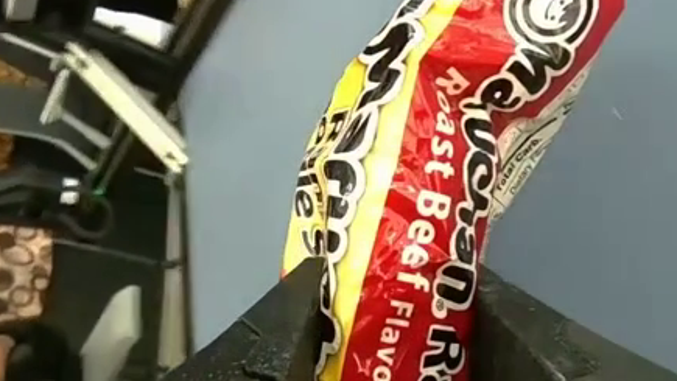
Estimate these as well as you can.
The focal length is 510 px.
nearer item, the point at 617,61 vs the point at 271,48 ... point at 617,61
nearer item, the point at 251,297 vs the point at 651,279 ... point at 651,279
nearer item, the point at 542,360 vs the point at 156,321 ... point at 542,360
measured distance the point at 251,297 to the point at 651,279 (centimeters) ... 21.0
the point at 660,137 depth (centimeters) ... 13.8
